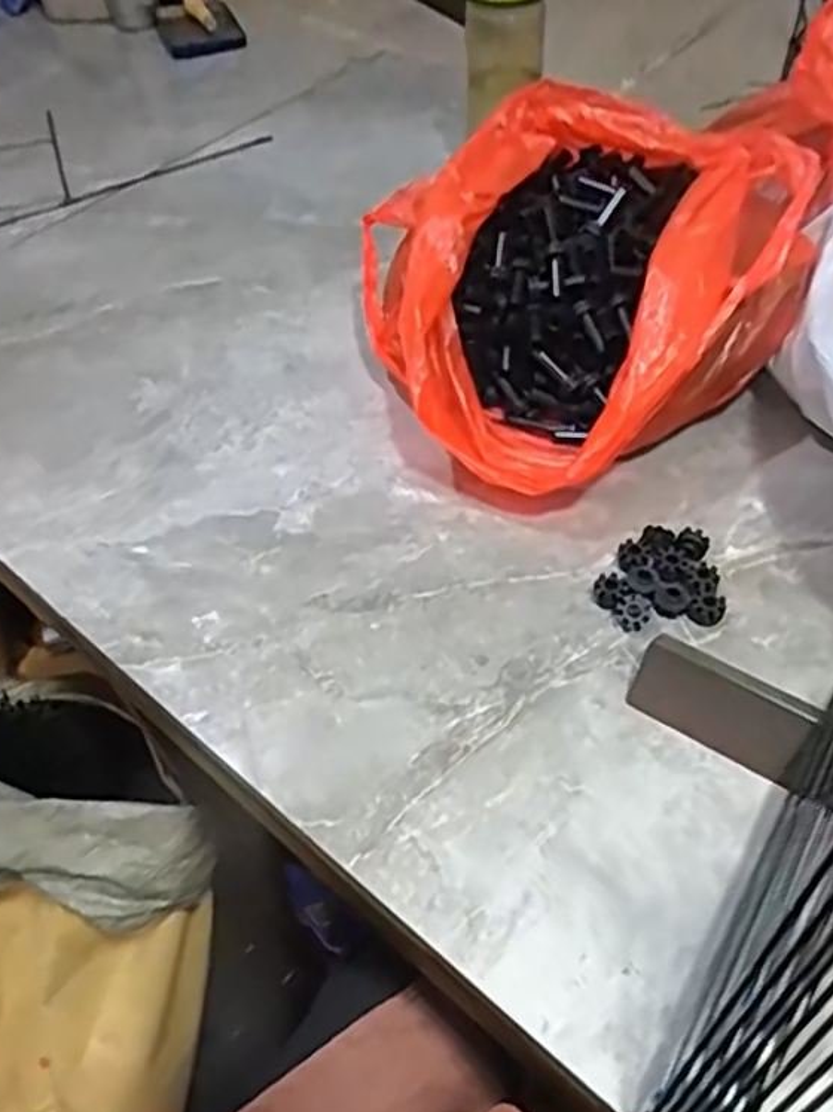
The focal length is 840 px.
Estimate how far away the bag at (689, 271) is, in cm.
58.5
